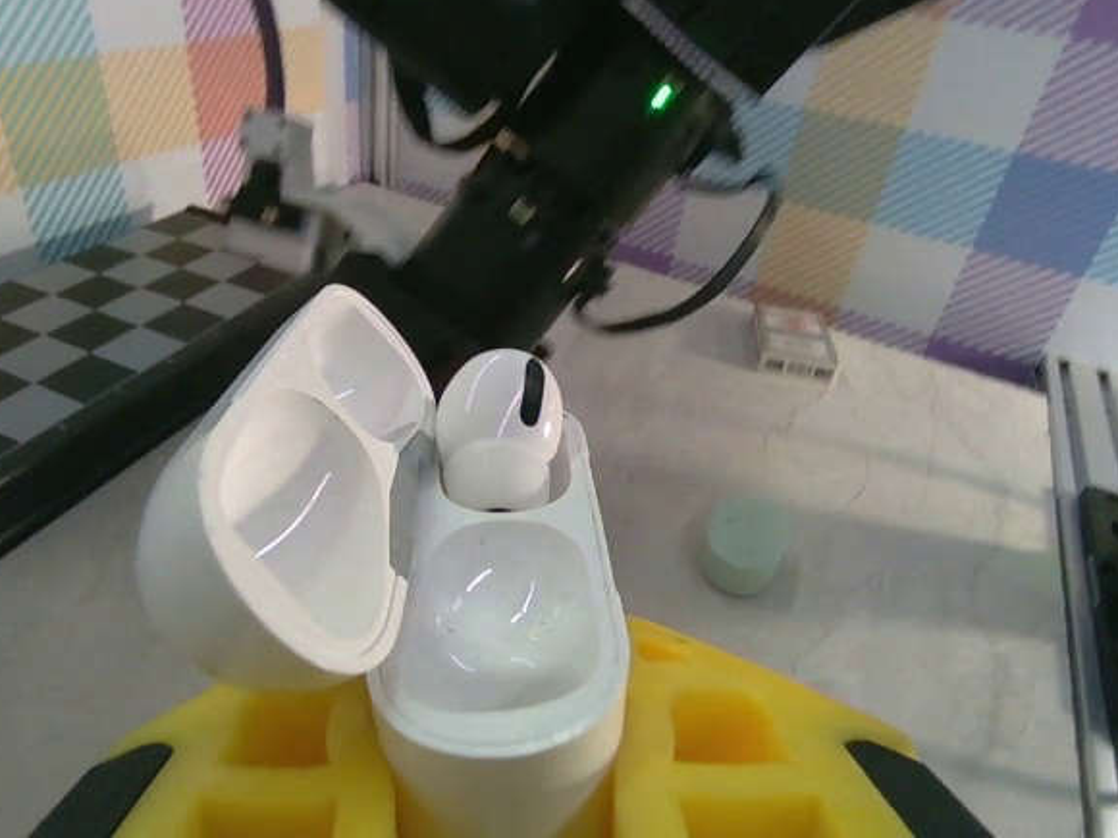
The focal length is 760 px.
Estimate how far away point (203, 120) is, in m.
0.705
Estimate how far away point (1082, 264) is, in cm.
63.2
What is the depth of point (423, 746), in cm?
5.3
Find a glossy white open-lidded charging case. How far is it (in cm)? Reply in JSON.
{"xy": [311, 559], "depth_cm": 5.9}
